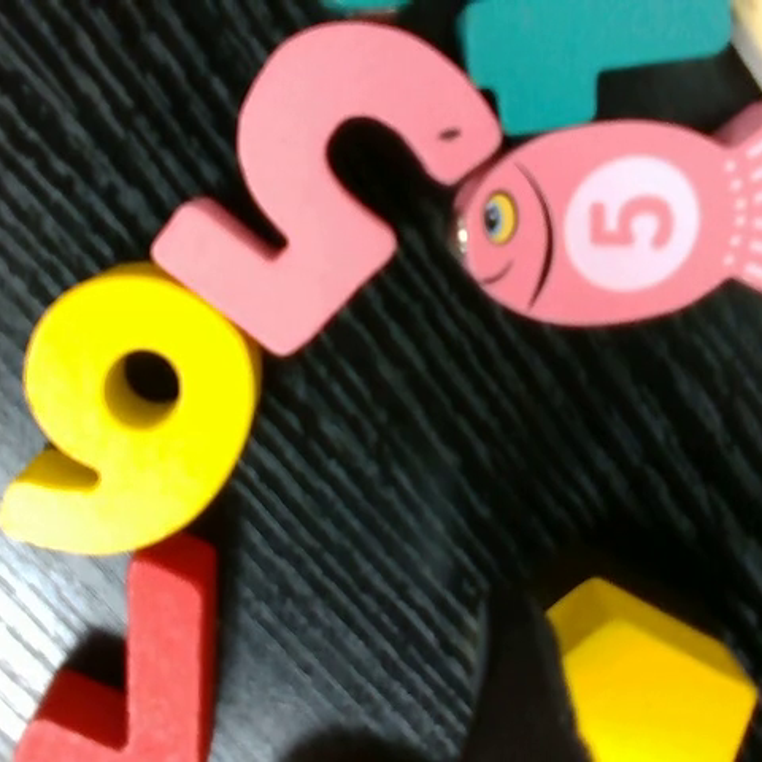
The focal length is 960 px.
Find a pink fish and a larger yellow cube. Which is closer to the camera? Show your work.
Pink fish: at (610, 223), depth ≈ 10.4 cm
Larger yellow cube: at (659, 691), depth ≈ 12.4 cm
Compare the depths: 10.4 < 12.4
Answer: pink fish
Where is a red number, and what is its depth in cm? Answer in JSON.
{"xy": [656, 207], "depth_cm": 10.3}
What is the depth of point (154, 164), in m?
0.120
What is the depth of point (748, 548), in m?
0.134
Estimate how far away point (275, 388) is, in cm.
12.8
